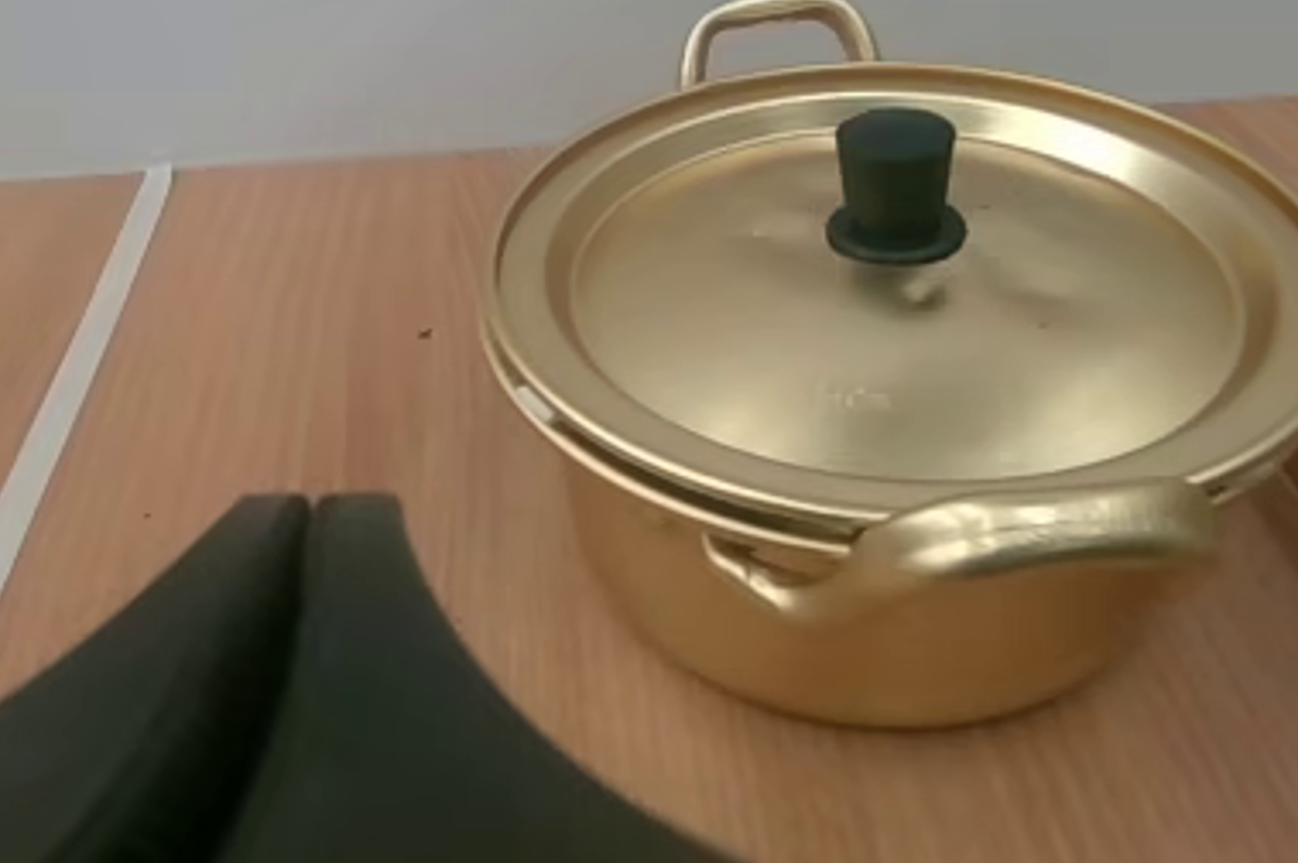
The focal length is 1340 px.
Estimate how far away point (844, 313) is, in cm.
26.3
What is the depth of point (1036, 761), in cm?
25.6
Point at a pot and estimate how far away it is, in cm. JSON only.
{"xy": [905, 361], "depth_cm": 25.0}
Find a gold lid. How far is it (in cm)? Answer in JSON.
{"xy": [1142, 316], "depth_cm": 25.7}
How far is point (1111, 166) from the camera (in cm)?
30.5
